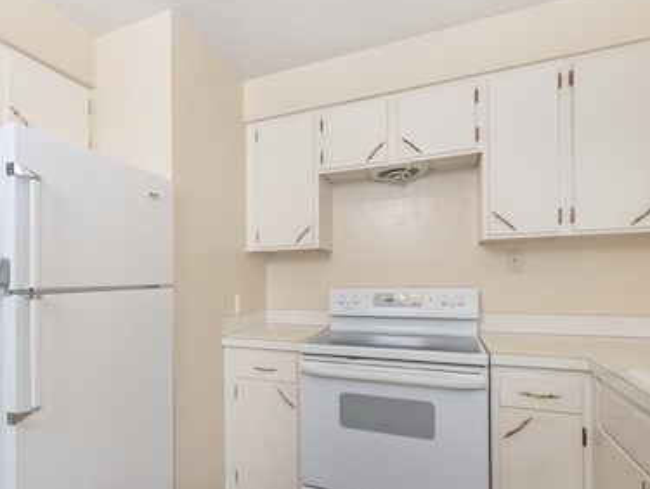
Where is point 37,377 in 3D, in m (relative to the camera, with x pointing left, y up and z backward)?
(0.77, -0.36, -0.94)

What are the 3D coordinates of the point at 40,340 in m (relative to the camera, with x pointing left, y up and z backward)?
(0.77, -0.26, -0.96)

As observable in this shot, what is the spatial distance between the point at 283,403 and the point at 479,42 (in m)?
2.05

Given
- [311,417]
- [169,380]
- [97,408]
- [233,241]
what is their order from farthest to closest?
1. [233,241]
2. [311,417]
3. [169,380]
4. [97,408]

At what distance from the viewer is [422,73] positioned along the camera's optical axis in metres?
2.42

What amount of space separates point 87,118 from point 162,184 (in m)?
0.66

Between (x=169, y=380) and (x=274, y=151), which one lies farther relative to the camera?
(x=274, y=151)

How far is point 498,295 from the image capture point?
2.54 m

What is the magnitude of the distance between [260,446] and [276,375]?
39 centimetres

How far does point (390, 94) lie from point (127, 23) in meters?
1.40

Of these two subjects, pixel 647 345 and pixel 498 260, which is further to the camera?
pixel 498 260

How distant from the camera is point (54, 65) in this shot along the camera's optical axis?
5.64ft

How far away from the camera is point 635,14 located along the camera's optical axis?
222cm

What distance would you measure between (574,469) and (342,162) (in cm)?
174

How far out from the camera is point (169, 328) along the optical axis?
1.64m

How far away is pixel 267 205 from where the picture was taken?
2.56m

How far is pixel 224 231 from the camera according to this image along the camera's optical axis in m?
2.28

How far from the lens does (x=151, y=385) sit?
149cm

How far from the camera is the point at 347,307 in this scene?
2490mm

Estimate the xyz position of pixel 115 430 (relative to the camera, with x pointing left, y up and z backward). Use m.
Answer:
(0.74, -0.66, -1.27)

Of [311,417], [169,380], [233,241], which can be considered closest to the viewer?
[169,380]

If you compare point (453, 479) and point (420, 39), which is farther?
point (420, 39)

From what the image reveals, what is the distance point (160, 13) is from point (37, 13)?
0.53 meters
